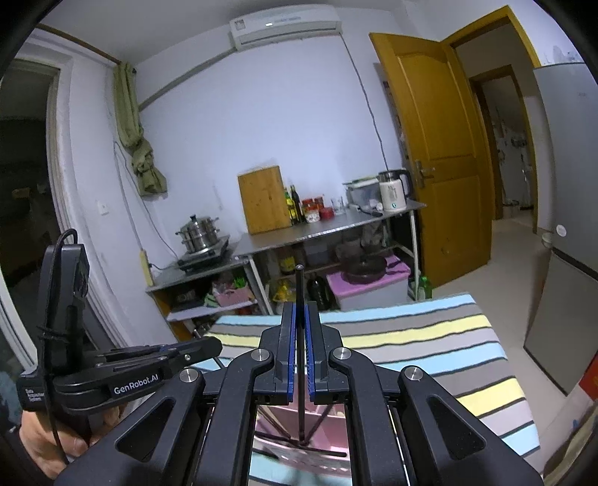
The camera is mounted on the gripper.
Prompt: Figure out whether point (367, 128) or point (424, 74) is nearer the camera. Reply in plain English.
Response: It's point (424, 74).

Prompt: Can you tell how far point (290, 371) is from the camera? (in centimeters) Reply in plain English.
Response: About 7.4 centimetres from the camera.

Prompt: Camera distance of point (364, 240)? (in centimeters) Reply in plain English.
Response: Roughly 159.3 centimetres from the viewpoint.

